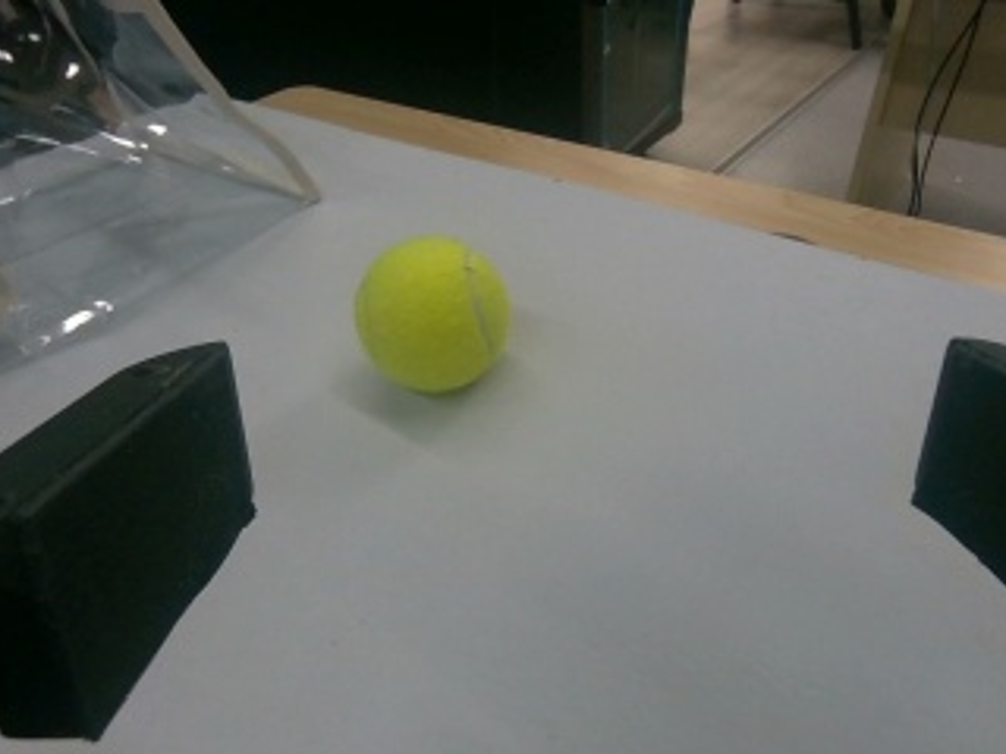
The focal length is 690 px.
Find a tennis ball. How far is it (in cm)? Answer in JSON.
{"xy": [429, 303], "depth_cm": 26.8}
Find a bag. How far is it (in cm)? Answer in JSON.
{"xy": [73, 168], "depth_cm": 53.1}
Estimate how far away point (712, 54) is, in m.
2.729
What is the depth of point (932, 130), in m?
1.317
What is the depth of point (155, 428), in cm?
7.0
